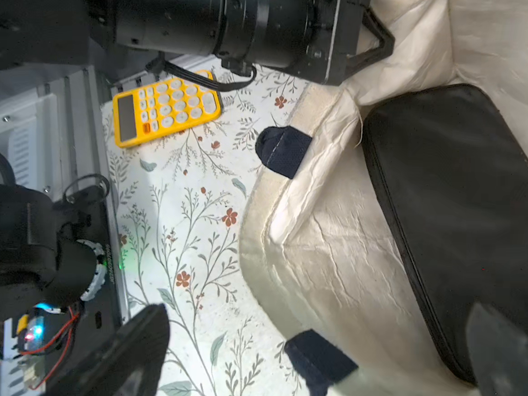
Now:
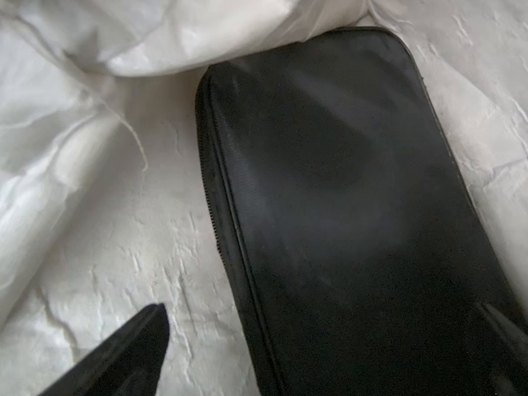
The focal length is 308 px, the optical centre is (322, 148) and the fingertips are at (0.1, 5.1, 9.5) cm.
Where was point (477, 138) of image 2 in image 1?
out of view
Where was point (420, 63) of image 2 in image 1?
[495, 100]
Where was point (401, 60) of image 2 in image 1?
[481, 100]
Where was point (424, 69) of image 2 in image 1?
[498, 103]
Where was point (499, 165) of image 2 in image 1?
out of view
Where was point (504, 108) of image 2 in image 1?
out of view
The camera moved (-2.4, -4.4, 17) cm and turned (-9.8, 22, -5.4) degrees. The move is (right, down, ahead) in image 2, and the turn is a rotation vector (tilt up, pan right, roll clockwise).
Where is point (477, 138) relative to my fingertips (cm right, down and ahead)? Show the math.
Same point in image 1: out of view, so can't triangulate
Estimated depth ≈ 23.0 cm
Right of the camera = (x − centre x) × depth / focal length = (477 − 322) × 23.0 / 308 = 11.6 cm
Down from the camera = (y − centre y) × depth / focal length = (138 − 148) × 23.0 / 308 = -0.7 cm
From the fingertips = (right, down, depth) − fingertips = (11.6, -0.7, 23.0) − (0.1, 5.1, 9.5) = (11.5, -5.8, 13.5) cm
Would closing now pinch that exact spot? no
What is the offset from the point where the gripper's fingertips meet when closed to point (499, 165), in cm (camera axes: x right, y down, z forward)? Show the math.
Same point in image 1: out of view, so can't triangulate
Estimated depth ≈ 22.3 cm
Right of the camera ≈ 12.9 cm
Down from the camera ≈ 1.1 cm
From the fingertips = (right, down, depth) − fingertips = (12.9, 1.1, 22.3) − (0.1, 5.1, 9.5) = (12.8, -4.0, 12.8) cm
Would closing now pinch that exact spot? no
